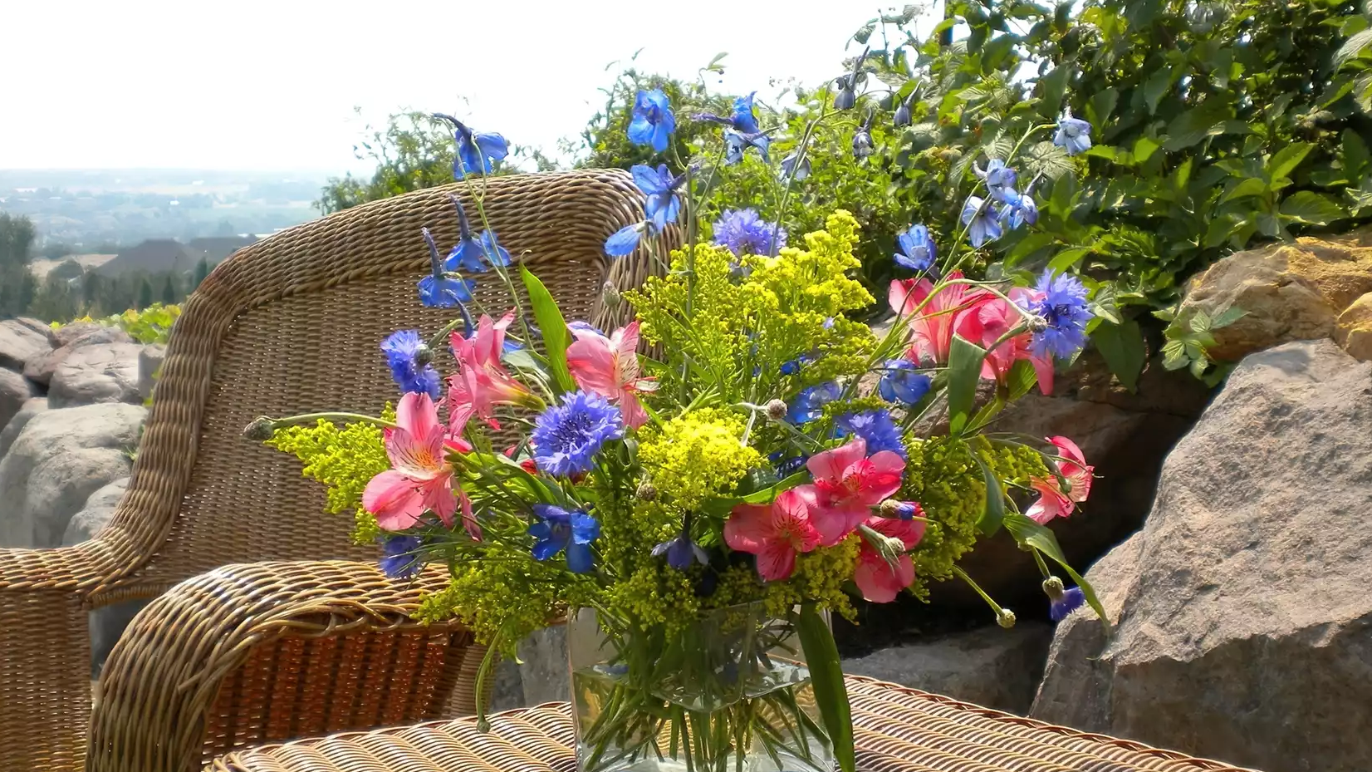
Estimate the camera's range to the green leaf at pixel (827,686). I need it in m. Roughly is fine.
Around 1.21 m.

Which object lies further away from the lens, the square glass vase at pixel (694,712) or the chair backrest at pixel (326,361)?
It would be the chair backrest.

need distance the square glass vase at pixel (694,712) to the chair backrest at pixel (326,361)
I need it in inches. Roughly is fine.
Somewhere around 25 in.

